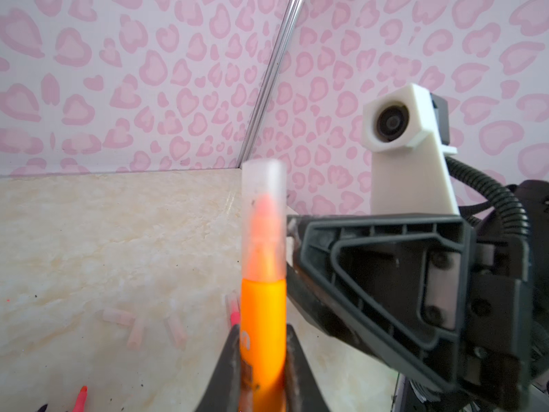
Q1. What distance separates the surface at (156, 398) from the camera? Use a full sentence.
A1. Along the camera's viewing axis, the surface at (156, 398) is 9.9 inches out.

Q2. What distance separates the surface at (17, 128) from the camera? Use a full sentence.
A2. Along the camera's viewing axis, the surface at (17, 128) is 16.2 inches out.

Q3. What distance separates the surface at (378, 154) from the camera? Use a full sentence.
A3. Along the camera's viewing axis, the surface at (378, 154) is 6.1 inches out.

